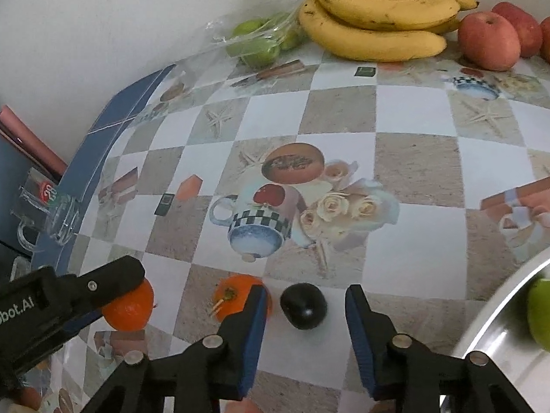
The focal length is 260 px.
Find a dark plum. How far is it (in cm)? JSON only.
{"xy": [304, 306], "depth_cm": 13.9}
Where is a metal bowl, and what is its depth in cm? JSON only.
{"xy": [516, 277], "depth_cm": 10.0}
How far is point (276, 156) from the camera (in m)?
0.219
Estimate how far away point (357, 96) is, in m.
0.221
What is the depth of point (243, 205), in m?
0.208
